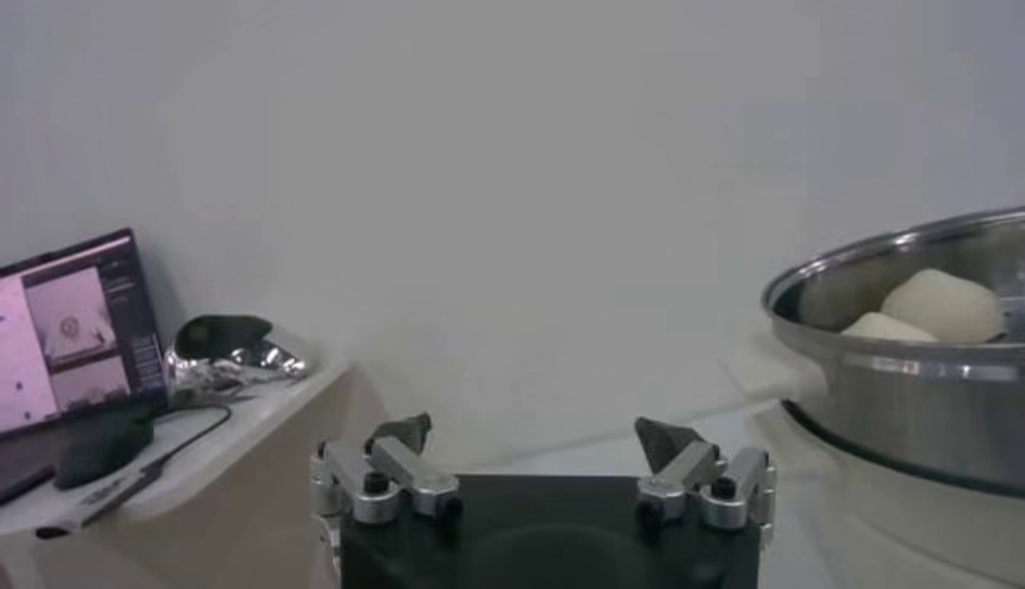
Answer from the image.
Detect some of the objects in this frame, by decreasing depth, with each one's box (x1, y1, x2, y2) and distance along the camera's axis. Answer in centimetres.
laptop: [0, 229, 167, 504], 73.8 cm
dark green object: [175, 315, 272, 360], 66.7 cm
black computer mouse: [54, 423, 154, 490], 50.3 cm
white steamed bun: [881, 269, 1006, 343], 38.0 cm
white steamed bun: [842, 312, 937, 343], 34.9 cm
metal steamer pot: [762, 208, 1025, 498], 24.1 cm

